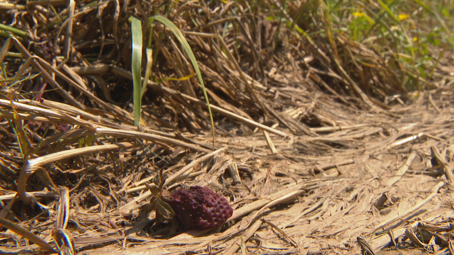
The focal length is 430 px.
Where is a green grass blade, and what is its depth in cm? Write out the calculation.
Pixel: (190, 56)
Opposite edges: (161, 16), (215, 139)
Size in pixels = √((215 - 161)² + (139 - 16)²) = 134 px
Real size ≈ 11.0 cm
Depth = focal length × real size / size in pixels = 430 × 11.0 / 134 = 35.3 cm
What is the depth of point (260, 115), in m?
0.482
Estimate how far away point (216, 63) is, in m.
0.457
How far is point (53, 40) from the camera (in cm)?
39.5
